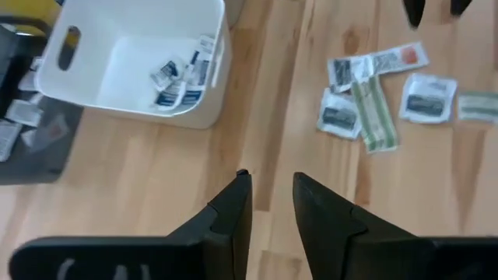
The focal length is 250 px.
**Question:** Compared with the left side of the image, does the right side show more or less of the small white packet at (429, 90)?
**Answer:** More.

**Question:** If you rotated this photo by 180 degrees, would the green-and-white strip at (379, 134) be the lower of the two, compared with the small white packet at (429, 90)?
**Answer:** No.

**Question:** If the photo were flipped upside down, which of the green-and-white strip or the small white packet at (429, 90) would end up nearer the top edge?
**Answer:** The green-and-white strip.

